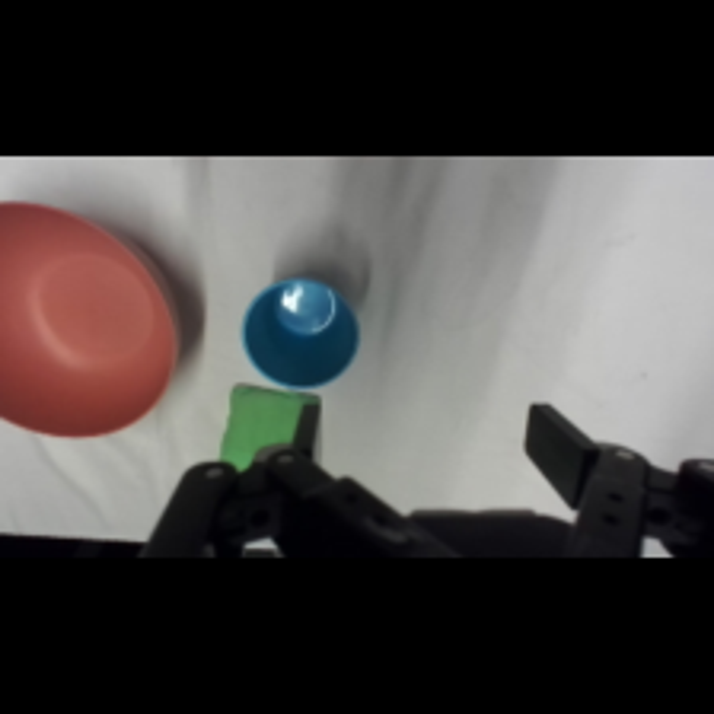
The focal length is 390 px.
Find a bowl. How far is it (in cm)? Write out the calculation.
Pixel: (81, 339)
Opposite edges: (89, 224), (89, 435)
Size in the image = 435 - 224 = 211 px
Physical size ≈ 16.1 cm
Depth = focal length * physical size / size in the image = 390 * 16.1 / 211 = 29.8 cm
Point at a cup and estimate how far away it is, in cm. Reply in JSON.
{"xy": [301, 333], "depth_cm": 34.1}
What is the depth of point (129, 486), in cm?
39.0
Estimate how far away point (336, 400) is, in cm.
37.0
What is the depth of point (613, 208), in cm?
32.2
